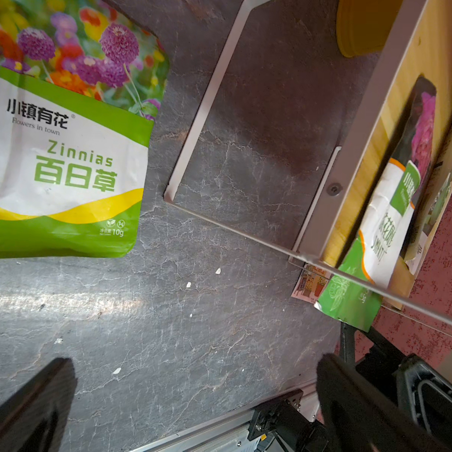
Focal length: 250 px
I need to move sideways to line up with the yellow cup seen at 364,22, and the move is 22.2cm to the right.
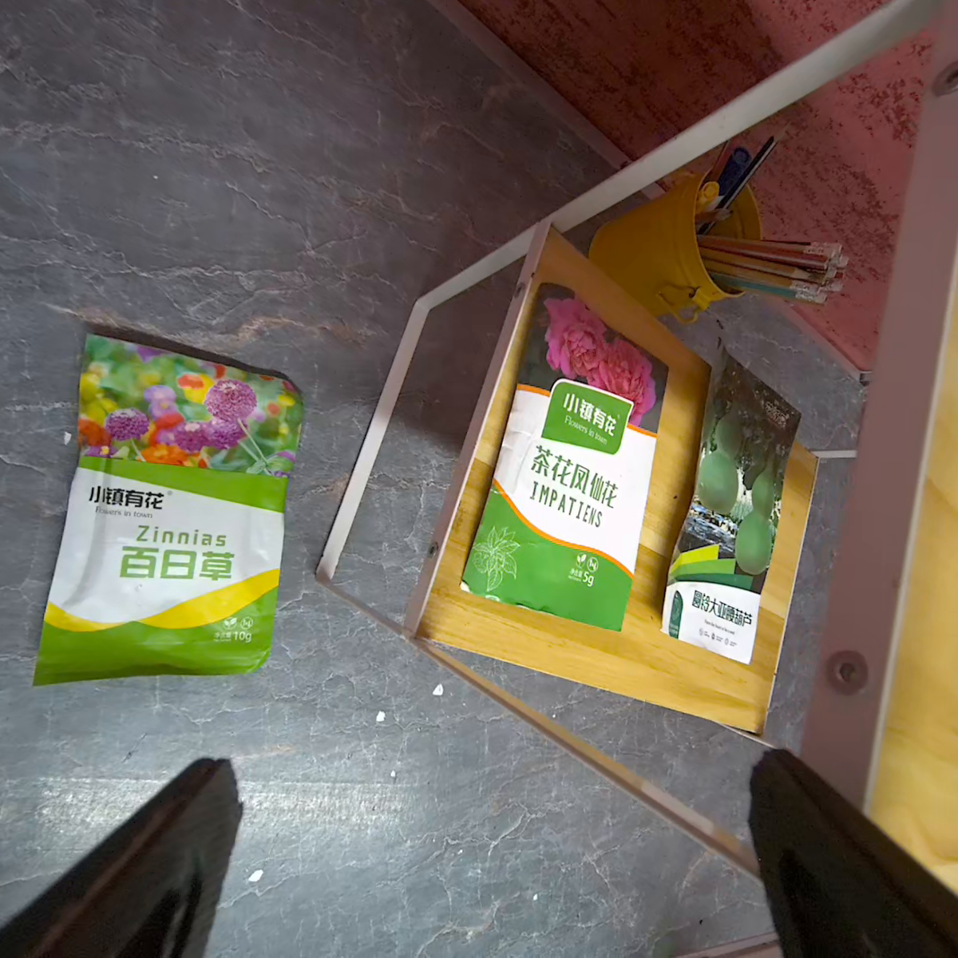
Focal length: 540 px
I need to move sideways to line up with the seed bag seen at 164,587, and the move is 19.1cm to the left.
